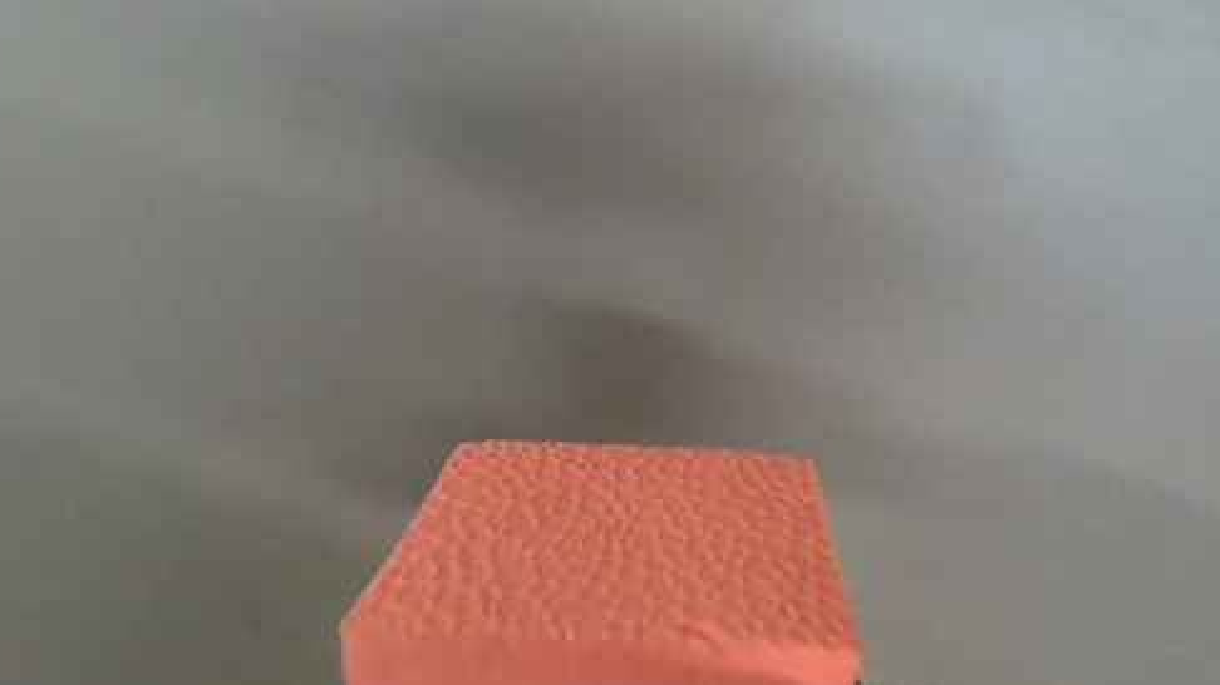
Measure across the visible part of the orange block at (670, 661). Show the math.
Actual size ~ 5.8 cm
Edge pixels: (345, 661), (859, 661)
Size in the image = 859 - 345 = 514 px
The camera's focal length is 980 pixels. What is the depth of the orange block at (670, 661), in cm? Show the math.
Distance = focal length * actual size / size in the image = 980 * 5.8 / 514 = 11.1 cm
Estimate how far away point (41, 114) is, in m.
0.25
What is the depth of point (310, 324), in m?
0.25
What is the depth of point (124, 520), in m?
0.28
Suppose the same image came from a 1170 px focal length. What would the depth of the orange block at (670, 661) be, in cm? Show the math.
Distance = focal length * actual size / size in the image = 1170 * 5.8 / 514 = 13.2 cm
